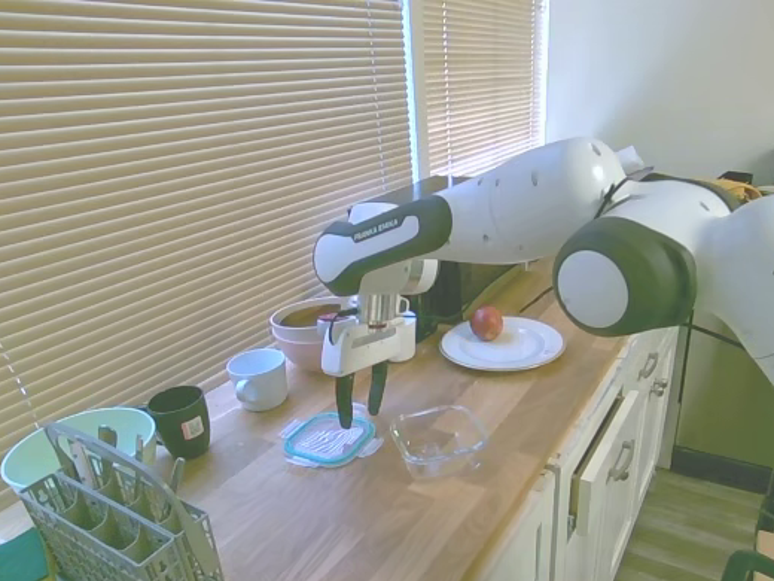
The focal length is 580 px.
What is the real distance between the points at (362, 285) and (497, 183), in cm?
23.9
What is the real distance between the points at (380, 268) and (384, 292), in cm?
9.2
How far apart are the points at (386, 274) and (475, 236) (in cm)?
18.5
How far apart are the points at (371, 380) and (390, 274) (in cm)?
27.0
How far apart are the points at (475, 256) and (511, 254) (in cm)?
4.3
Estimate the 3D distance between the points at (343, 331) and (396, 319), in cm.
13.7
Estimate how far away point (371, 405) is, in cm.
101.0
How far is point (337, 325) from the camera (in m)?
0.86
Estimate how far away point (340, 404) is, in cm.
92.2
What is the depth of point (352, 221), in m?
0.87
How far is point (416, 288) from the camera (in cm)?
82.2
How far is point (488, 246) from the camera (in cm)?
62.8
